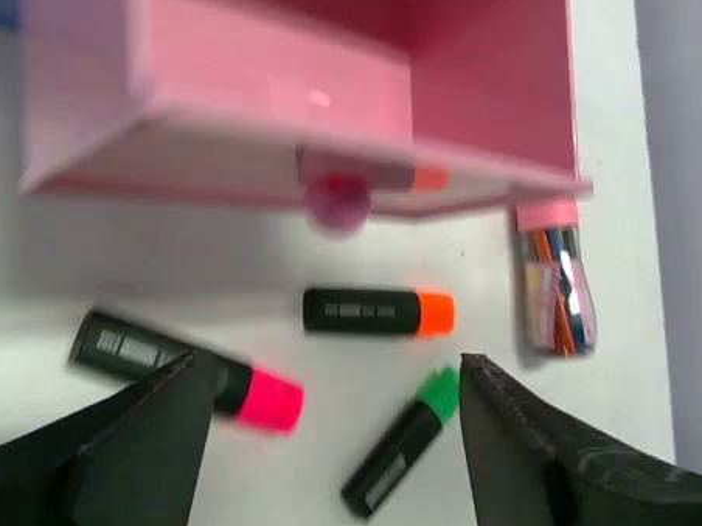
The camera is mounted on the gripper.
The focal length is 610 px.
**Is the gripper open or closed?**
The gripper is open.

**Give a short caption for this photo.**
Highlighters on a white table

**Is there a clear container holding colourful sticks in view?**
Yes, on the right.

**Estimate the camera's range to pixel [148, 514]. Use inches. No need to be exact.**
4 inches.

